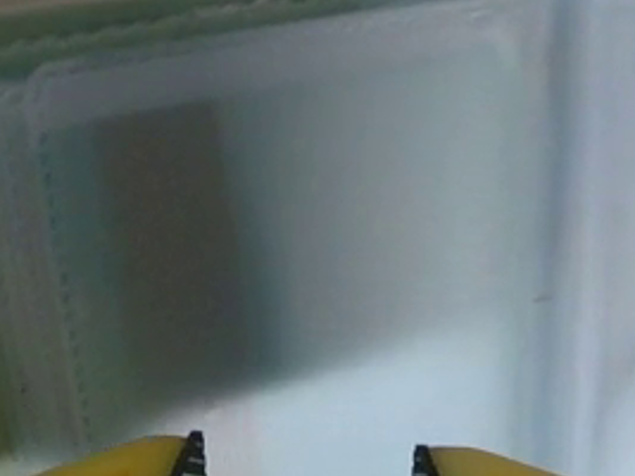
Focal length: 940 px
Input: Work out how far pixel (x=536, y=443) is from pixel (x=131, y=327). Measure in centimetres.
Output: approx. 6.2 centimetres
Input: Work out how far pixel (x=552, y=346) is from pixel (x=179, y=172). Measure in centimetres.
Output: approx. 5.8 centimetres
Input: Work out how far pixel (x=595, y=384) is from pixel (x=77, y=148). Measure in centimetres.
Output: approx. 7.9 centimetres
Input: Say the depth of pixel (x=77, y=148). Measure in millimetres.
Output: approx. 92 millimetres
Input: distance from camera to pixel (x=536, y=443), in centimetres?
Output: approx. 13.2 centimetres
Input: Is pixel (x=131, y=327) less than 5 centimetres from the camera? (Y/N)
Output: N
